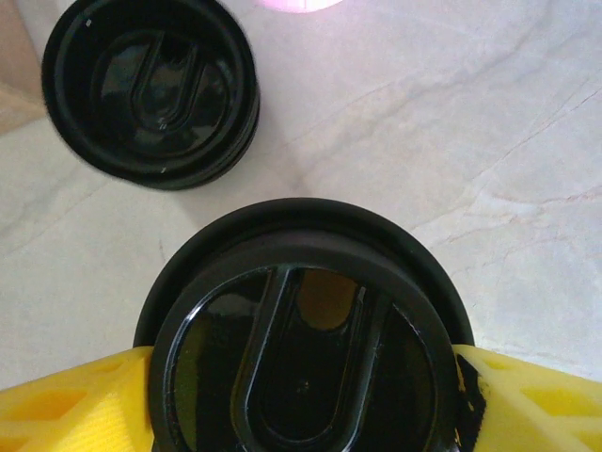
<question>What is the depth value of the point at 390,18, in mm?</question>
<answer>197</answer>
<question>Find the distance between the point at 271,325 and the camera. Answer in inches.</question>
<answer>3.3</answer>
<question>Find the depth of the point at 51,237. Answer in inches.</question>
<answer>8.3</answer>
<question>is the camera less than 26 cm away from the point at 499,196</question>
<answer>Yes</answer>
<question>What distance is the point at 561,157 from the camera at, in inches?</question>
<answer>7.7</answer>
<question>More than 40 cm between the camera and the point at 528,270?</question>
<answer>No</answer>
